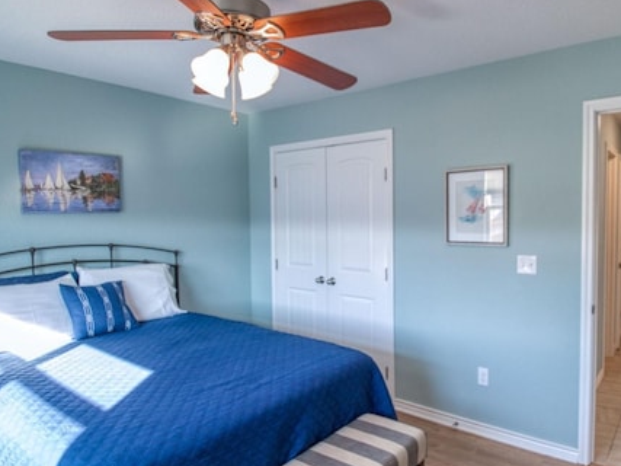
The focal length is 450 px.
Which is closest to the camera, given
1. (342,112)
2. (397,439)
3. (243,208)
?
(397,439)

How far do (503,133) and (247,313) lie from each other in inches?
114

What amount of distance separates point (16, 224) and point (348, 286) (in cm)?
234

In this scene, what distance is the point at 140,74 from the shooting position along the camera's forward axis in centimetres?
329

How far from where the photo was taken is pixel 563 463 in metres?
2.54

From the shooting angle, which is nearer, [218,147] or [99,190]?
[99,190]

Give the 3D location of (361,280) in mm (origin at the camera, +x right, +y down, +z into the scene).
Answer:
(427, 387, 3623)

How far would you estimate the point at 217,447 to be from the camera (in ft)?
5.50

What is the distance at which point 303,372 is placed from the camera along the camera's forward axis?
2.19 meters

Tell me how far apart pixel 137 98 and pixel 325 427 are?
9.45 ft

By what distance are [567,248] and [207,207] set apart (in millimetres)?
2968

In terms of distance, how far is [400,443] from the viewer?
6.60 ft

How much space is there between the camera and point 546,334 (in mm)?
2653

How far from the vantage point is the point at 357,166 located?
3.62m

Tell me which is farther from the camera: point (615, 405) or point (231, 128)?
point (231, 128)

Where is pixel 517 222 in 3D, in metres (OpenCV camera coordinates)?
(1.33, -0.07, 2.76)

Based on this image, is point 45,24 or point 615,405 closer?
point 45,24

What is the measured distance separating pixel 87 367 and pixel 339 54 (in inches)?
86.7

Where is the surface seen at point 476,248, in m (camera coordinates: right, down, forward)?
(1.14, 0.10, 2.95)

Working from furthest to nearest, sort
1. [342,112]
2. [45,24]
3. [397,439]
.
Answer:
[342,112], [45,24], [397,439]

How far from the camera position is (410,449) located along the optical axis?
202 centimetres

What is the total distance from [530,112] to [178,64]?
2.28 meters

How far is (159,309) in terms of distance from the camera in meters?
3.33
